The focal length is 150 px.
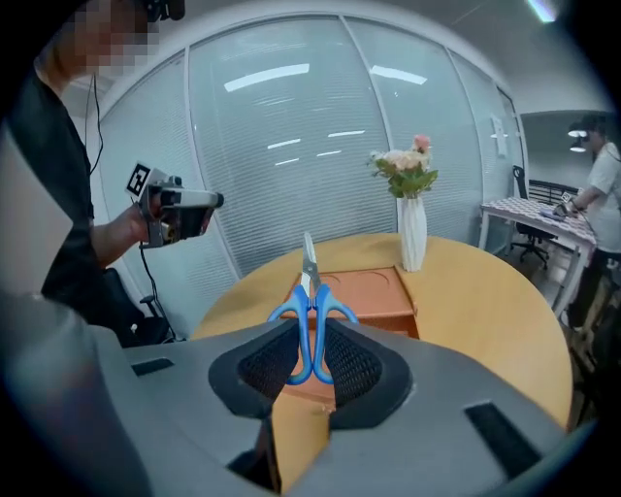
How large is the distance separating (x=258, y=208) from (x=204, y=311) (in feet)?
3.032

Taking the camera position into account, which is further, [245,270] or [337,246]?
[245,270]

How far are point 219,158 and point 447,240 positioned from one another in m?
1.215

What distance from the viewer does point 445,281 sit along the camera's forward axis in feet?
1.034

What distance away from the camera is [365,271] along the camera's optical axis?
0.337 meters

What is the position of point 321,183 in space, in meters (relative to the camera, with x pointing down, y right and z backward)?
(-0.347, 0.059, -0.767)

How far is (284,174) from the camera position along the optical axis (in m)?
0.733

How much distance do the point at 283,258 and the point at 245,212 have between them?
1.160 ft

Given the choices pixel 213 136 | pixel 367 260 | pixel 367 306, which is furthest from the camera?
pixel 213 136

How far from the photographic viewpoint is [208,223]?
0.850ft

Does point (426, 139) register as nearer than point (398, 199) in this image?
Yes

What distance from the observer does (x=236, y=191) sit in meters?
0.737

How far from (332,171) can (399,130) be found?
0.517 meters

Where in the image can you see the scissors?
(310, 314)

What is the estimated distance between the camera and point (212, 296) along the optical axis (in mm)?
913

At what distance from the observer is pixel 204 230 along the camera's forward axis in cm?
26.2

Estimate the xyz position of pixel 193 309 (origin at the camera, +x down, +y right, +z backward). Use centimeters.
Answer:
(49.9, -94.1, -93.8)

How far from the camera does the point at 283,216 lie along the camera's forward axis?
2.666 ft
